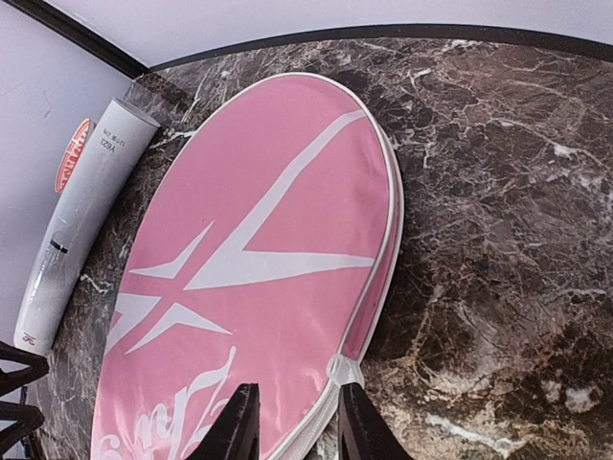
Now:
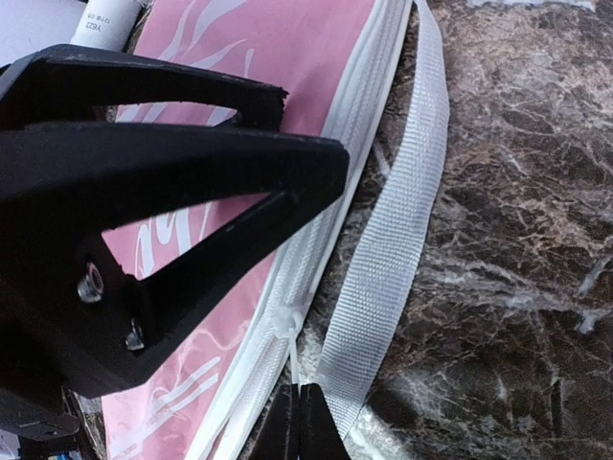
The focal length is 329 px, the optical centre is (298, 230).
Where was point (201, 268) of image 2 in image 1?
out of view
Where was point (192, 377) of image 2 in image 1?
out of view
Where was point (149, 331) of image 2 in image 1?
out of view
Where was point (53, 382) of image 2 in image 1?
on the gripper
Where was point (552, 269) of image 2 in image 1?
out of view
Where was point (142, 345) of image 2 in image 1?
out of view
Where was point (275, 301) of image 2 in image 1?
out of view
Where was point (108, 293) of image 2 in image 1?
on the gripper
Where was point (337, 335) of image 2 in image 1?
out of view
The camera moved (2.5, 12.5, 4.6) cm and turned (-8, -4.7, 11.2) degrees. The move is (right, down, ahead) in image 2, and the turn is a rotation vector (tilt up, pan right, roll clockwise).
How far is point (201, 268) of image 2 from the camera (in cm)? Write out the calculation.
Same point in image 1: out of view, so can't triangulate
Depth by eye ≈ 7.5 cm
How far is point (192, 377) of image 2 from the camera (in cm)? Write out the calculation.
Same point in image 1: out of view, so can't triangulate
Depth by eye ≈ 14.0 cm
